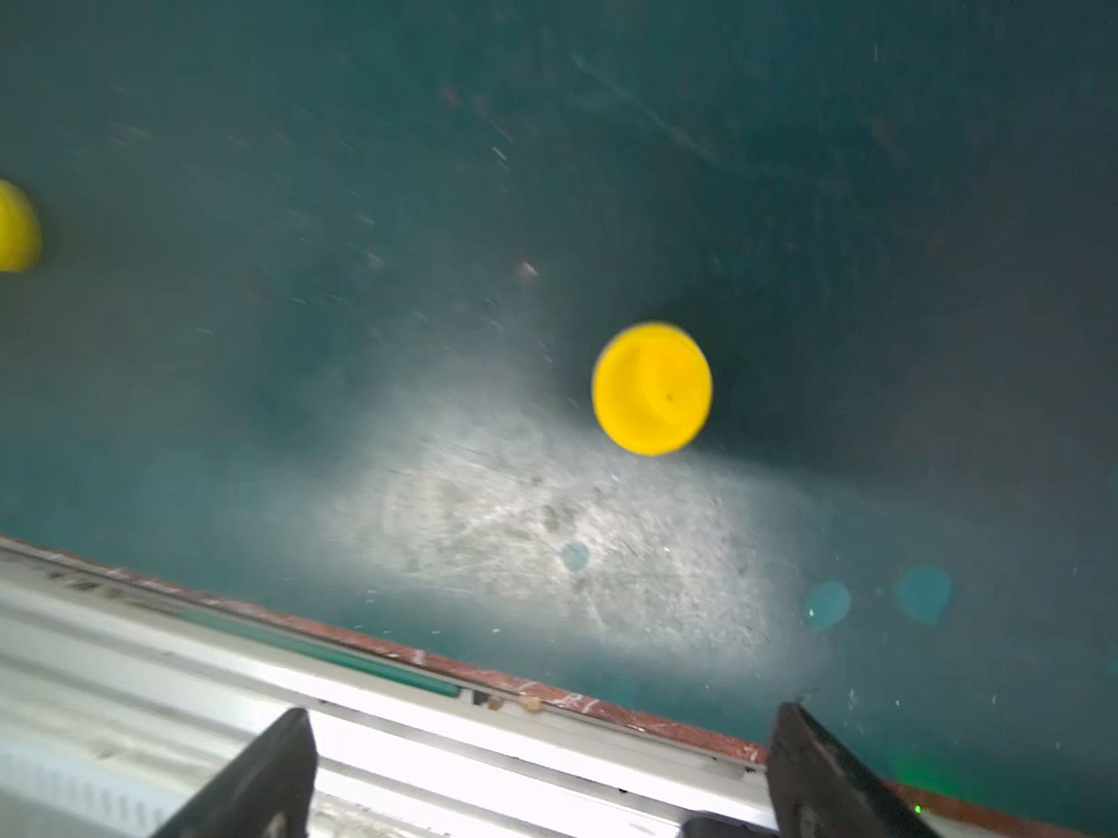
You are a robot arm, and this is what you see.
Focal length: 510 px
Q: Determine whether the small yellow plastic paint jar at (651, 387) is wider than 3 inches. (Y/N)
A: N
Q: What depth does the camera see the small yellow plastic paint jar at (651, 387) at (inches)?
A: 5.2 inches
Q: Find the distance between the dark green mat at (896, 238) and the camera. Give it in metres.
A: 0.144 metres
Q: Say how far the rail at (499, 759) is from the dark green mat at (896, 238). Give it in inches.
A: 8.8 inches
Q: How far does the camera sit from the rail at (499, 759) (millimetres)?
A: 215 millimetres
